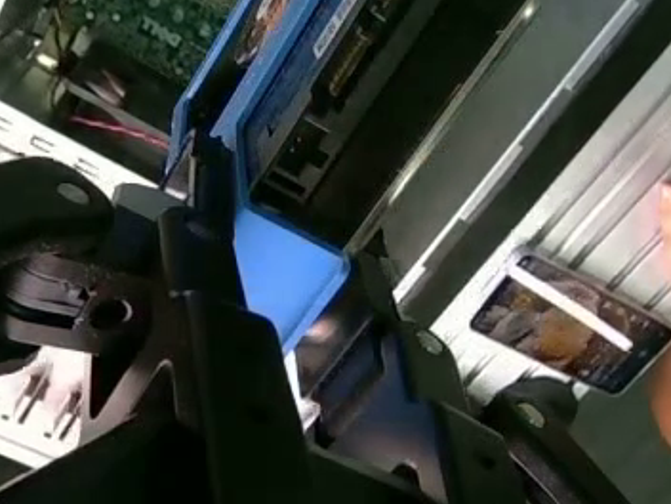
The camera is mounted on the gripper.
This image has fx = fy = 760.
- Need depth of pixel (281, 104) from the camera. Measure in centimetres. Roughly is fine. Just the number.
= 15
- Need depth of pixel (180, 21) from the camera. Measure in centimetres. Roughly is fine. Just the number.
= 47
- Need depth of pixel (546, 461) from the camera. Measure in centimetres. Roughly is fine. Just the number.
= 12
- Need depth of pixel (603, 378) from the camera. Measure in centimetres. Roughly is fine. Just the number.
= 66
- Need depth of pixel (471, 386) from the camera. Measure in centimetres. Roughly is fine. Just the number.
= 66
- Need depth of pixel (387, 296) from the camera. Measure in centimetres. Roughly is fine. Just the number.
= 14
